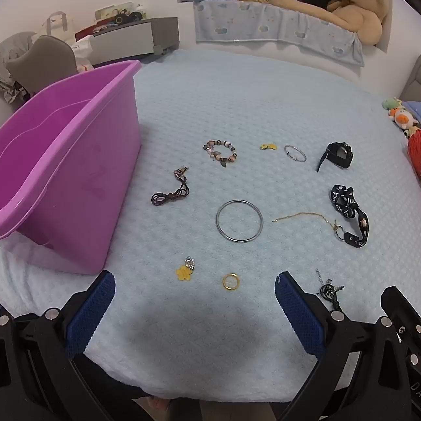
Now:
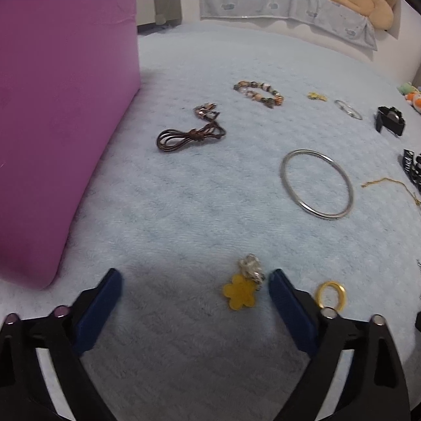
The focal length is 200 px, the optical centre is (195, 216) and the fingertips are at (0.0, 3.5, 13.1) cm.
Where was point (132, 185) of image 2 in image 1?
[140, 223]
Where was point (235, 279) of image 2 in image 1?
[182, 267]
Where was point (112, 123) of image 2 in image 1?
[126, 182]
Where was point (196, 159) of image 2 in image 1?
[171, 210]
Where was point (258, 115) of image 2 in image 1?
[213, 174]
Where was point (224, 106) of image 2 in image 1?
[193, 167]
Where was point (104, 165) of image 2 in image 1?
[124, 210]
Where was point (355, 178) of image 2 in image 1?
[269, 216]
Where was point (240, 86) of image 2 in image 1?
[208, 146]
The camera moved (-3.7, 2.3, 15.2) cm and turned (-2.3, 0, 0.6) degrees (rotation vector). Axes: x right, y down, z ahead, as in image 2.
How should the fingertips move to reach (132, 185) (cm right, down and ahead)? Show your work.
Same point in image 1: (140, 223)
Lens distortion: small
Without the rotation = (140, 223) rotated by (2.3, 0, -0.6) degrees = (140, 216)
Shift in y = 216 − 185 = 31 px
Pixels from centre = 216 − 216 = 0 px
Depth = (focal length × move down − pixels from centre × move ahead) ÷ shift = (200 × 2.3 − 0 × 15.2) ÷ 31 = (460 − 0) ÷ 31 = 460 ÷ 31 = 14.8 cm
Right of the camera ≈ -4.9 cm
Down from the camera ≈ -2.4 cm
From the fingertips = (right, down, depth) − fingertips = (-4.9, -2.4, 14.8) − (0.0, 3.5, 13.1) = (-4.9, -5.9, 1.7) cm
Is that point where the fingertips would close? no
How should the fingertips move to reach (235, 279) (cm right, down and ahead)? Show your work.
Same point in image 1: (182, 267)
Lens distortion: small
Without the rotation = (182, 267) rotated by (2.3, 0, -0.6) degrees = (183, 259)
Shift in x = 183 − 235 = -52 px
Pixels from centre = 183 − 195 = -12 px
Depth = (focal length × move right − pixels from centre × move ahead) ÷ shift = (200 × (-3.7) − (-12) × 15.2) ÷ (-52) = (-740 − (-182.4)) ÷ (-52) = -557.6 ÷ (-52) = 10.7 cm
Right of the camera = (x − centre x) × depth ÷ focal length = (235 − 195) × 10.7 ÷ 200 = 2.1 cm
Down from the camera = (y − centre y) × depth ÷ focal length = (279 − 216) × 10.7 ÷ 200 = 3.4 cm
From the fingertips = (right, down, depth) − fingertips = (2.1, 3.4, 10.7) − (0.0, 3.5, 13.1) = (2.1, -0.1, -2.4) cm
Is that point where the fingertips would close? maybe
